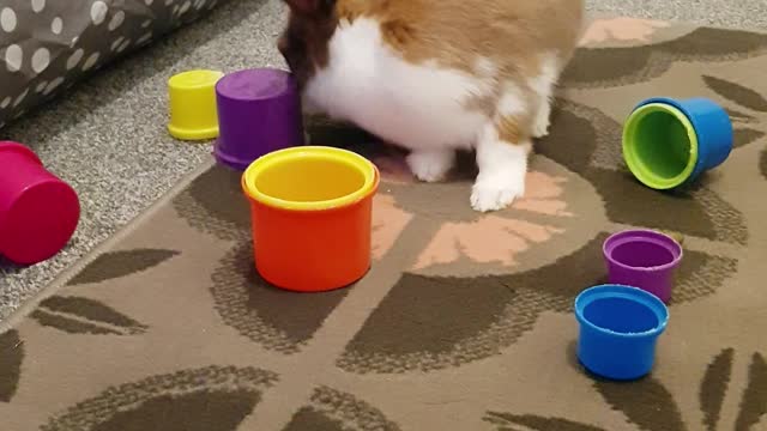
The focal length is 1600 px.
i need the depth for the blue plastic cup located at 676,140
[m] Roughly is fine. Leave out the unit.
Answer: 1.16
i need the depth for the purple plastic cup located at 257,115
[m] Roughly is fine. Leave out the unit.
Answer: 1.15
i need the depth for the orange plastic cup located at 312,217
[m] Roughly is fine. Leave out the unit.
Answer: 0.99
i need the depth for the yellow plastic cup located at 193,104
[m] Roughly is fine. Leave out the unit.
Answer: 1.22
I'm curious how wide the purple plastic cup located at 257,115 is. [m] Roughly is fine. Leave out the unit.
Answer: 0.08
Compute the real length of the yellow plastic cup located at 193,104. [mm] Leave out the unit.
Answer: 53
